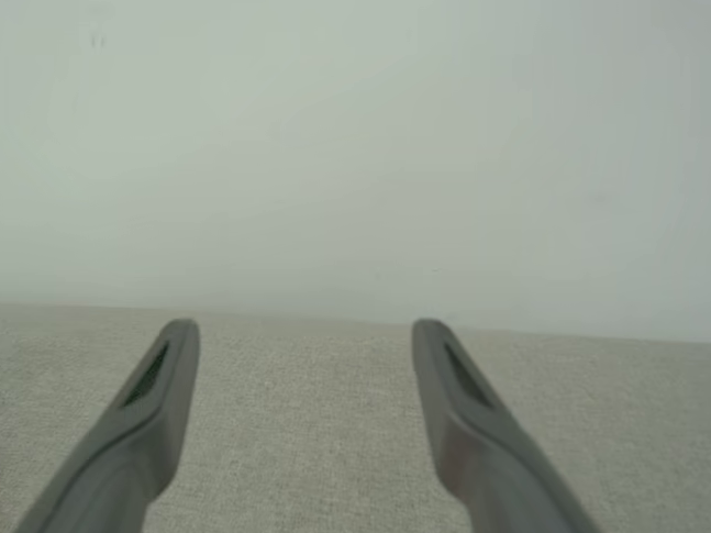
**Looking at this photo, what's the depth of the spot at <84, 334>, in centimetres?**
48.3

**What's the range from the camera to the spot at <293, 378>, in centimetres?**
41.2

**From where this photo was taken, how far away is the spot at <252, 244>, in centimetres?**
67.1

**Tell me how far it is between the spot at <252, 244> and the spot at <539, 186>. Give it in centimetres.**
33.7

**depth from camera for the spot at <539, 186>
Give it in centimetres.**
60.6

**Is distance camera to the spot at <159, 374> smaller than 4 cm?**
no

